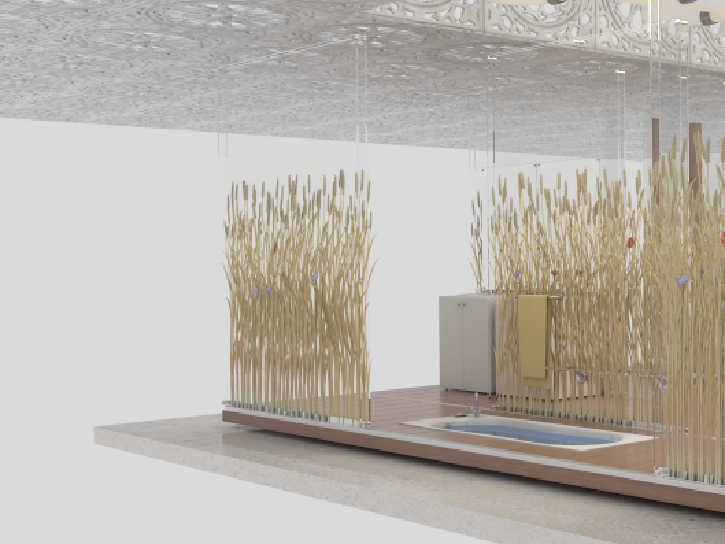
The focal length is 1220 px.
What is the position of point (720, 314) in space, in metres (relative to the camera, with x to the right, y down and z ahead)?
(1.71, 0.20, 5.71)

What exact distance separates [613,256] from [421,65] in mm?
3304

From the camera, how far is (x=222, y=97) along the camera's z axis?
30.9ft

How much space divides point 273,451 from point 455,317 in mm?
2531

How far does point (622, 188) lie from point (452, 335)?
2.83 meters

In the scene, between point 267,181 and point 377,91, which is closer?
point 267,181

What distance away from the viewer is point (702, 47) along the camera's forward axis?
5.77m

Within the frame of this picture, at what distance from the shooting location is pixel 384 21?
8.57 meters

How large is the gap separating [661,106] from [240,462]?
3666mm

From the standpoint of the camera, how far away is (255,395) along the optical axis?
29.9 ft

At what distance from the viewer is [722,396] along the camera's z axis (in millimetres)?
5699

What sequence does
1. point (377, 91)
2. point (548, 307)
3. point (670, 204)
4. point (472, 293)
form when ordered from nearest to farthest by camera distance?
1. point (670, 204)
2. point (548, 307)
3. point (472, 293)
4. point (377, 91)

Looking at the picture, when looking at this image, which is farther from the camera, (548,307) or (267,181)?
(267,181)

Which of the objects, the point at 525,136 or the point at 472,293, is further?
the point at 472,293

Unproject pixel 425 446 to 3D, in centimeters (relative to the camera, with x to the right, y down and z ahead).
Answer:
(39, 108, 755)

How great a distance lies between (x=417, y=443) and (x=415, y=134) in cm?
925

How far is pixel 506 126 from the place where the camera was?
8696 millimetres

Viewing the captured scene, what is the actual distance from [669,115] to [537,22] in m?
3.65

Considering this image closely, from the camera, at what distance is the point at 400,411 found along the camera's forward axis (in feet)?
29.3

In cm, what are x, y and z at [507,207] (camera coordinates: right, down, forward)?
(105, -46, 870)

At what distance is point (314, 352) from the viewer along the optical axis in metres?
8.48

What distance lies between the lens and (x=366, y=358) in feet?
26.5

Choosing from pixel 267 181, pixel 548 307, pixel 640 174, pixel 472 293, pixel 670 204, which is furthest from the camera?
pixel 472 293
